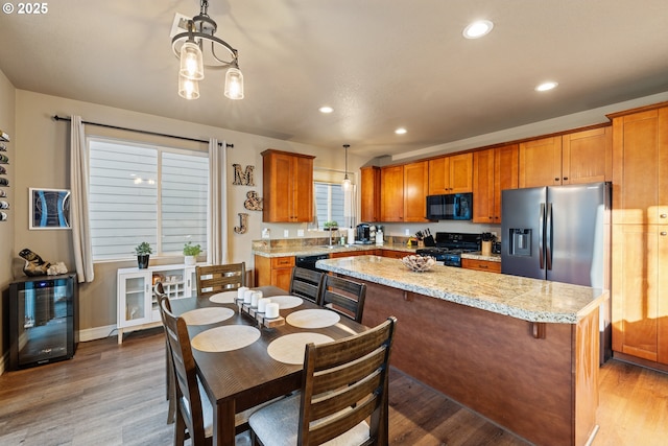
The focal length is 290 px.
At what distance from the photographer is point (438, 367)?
7.06 feet

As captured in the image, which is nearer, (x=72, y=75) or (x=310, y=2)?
(x=310, y=2)

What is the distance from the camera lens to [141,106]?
3307mm

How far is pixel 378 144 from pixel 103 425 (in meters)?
4.66

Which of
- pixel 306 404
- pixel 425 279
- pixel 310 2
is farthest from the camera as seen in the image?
pixel 425 279

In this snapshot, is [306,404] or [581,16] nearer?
[306,404]

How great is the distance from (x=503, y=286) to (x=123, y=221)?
13.3 feet

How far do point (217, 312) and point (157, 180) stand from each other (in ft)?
8.84

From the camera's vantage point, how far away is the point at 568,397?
1.54 m

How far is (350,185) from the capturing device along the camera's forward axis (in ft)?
16.4

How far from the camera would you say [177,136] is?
3775 mm

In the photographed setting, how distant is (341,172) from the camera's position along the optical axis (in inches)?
217

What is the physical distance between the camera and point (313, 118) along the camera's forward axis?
368 cm

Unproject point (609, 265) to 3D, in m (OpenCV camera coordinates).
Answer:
(2.66, 0.41, 2.78)

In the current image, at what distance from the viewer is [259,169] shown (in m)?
4.47

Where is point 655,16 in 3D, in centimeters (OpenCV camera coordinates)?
(201, -129, 180)

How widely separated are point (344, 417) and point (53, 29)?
297cm

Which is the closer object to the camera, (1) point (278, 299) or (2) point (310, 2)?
(2) point (310, 2)

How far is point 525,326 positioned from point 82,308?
4276 mm

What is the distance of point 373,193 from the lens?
5.57 m

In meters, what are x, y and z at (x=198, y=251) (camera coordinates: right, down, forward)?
(-1.76, 0.37, 3.75)

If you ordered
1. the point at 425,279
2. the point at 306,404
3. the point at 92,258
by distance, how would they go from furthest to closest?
the point at 92,258 → the point at 425,279 → the point at 306,404

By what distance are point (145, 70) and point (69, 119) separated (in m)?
1.40
